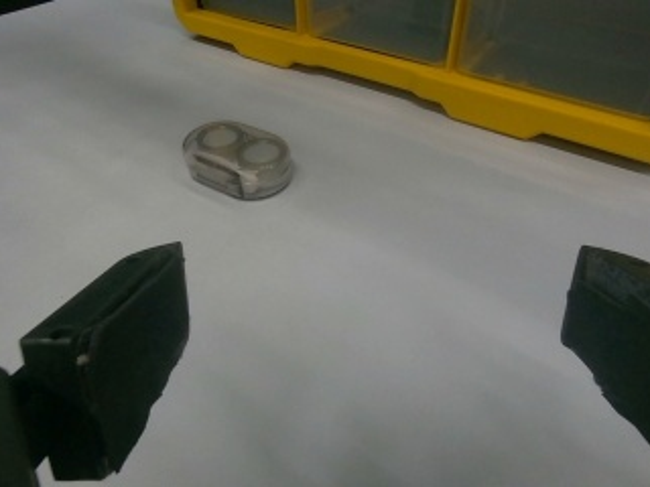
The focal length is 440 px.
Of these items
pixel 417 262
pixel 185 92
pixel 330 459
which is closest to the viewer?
pixel 330 459

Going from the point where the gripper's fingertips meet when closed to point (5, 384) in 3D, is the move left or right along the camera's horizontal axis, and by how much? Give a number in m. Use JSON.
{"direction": "left", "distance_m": 0.052}

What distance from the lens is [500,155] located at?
0.256 m

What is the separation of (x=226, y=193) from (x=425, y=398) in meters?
0.148

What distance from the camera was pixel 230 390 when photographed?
0.526 feet

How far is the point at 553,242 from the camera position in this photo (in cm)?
20.6

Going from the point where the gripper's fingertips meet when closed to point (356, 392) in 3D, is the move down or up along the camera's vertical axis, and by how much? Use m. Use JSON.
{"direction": "down", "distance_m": 0.047}

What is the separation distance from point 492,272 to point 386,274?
4.7 centimetres

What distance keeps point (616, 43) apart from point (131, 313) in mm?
257

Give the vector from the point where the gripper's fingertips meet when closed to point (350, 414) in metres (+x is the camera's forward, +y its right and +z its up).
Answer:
(0.040, -0.001, -0.053)

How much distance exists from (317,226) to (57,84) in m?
0.273

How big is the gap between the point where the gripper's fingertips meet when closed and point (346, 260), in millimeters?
91

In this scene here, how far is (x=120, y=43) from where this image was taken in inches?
15.94

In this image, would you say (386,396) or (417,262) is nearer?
(386,396)

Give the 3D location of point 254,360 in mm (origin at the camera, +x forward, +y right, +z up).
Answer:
(169, -27, -45)

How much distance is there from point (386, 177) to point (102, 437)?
20.6cm

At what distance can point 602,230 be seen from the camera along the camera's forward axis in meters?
0.210

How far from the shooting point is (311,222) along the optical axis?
22.3 cm

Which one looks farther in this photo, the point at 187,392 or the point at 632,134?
the point at 632,134

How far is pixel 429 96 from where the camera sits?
0.944ft

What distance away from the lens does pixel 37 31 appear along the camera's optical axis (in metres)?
0.440

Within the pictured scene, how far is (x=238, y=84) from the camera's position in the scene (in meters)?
0.335

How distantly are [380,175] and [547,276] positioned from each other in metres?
0.102

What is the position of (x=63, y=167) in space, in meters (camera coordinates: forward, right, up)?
(0.267, -0.158, 0.046)

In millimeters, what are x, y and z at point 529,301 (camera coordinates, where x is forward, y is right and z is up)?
(182, 85, -24)

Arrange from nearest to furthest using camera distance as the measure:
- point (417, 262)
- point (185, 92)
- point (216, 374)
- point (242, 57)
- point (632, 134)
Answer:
point (216, 374), point (417, 262), point (632, 134), point (185, 92), point (242, 57)

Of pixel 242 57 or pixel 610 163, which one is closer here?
pixel 610 163
